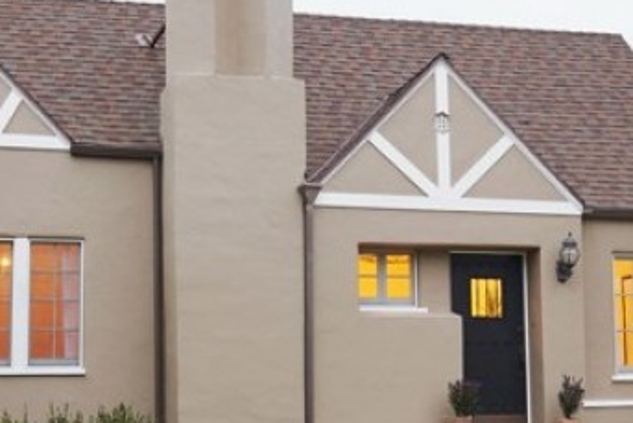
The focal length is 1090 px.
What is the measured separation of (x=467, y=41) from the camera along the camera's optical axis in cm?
1697

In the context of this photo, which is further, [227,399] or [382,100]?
[382,100]

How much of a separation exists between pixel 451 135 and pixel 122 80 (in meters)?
4.37

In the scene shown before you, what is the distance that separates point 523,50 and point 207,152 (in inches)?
257

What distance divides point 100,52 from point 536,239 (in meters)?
6.33

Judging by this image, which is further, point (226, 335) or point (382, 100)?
point (382, 100)

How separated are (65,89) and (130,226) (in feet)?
7.09

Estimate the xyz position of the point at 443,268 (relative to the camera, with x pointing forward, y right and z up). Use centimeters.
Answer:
(1381, 161, -73)

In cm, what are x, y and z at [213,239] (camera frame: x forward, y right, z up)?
(1251, -119, -32)

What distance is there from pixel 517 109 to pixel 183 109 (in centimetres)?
540

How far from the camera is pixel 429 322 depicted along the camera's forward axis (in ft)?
43.0

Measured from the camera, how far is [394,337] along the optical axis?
13.0 metres

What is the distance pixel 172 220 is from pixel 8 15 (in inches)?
179

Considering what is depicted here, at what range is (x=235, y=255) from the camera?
12.5 metres

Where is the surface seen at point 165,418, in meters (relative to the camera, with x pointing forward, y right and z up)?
(12.67, -1.78, -2.43)

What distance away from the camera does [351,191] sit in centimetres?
1317

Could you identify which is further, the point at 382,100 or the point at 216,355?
the point at 382,100

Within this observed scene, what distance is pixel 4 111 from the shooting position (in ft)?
42.5

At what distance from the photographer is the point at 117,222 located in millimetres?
13130

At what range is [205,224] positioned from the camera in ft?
41.1

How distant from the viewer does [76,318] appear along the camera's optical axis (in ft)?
42.1
